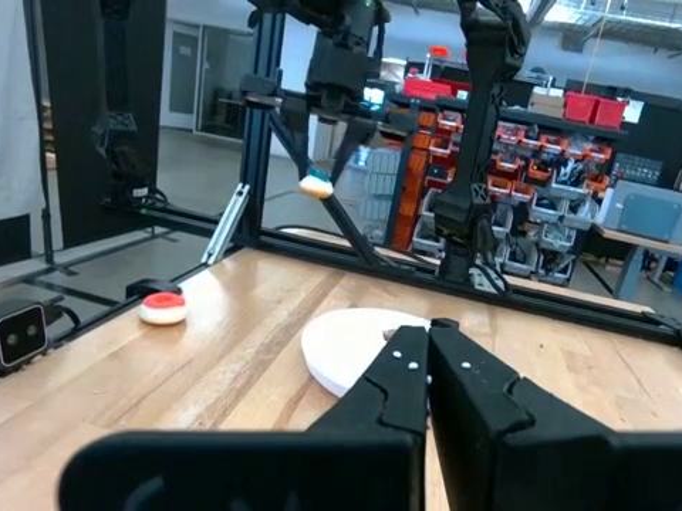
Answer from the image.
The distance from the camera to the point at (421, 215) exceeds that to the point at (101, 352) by 88.9 inches.
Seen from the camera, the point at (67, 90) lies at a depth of 80.2 inches.
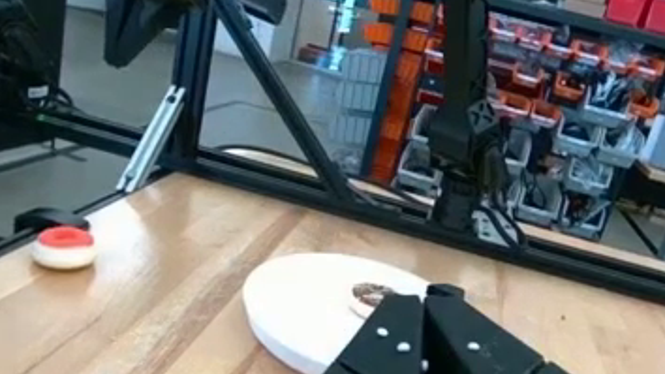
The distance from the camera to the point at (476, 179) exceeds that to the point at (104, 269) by 8.6 inches.
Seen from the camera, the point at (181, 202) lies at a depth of 27.6 inches.
